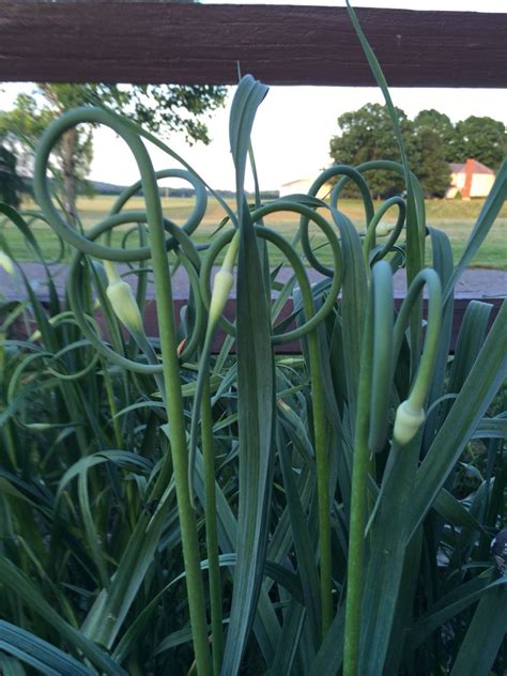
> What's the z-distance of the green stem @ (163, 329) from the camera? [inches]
22.4 inches.
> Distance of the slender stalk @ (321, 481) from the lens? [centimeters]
66.4 centimeters.
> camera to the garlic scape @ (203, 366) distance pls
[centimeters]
58.3 centimeters.
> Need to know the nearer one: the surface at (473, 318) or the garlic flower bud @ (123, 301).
The garlic flower bud @ (123, 301).
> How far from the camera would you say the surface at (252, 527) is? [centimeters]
63.5 centimeters.
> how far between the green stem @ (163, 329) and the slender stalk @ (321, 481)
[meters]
0.166 meters.
